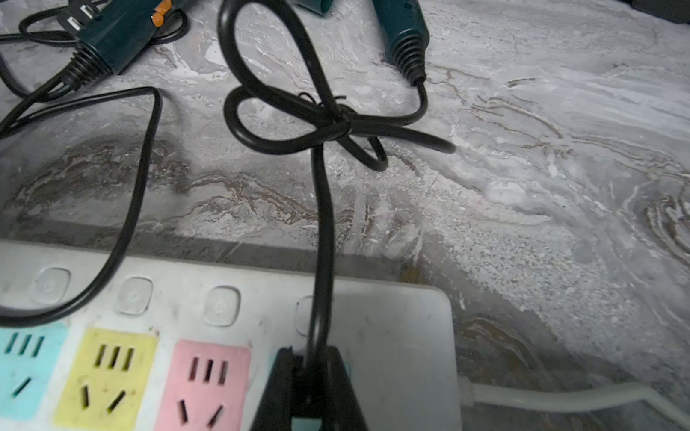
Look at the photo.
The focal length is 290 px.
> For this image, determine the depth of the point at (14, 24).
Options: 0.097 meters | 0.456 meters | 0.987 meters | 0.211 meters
0.211 meters
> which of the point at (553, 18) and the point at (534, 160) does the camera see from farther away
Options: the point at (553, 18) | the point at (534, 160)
the point at (553, 18)
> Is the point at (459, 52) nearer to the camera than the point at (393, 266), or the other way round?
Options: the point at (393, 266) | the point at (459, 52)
the point at (393, 266)
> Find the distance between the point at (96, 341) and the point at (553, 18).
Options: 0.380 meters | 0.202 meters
0.380 meters
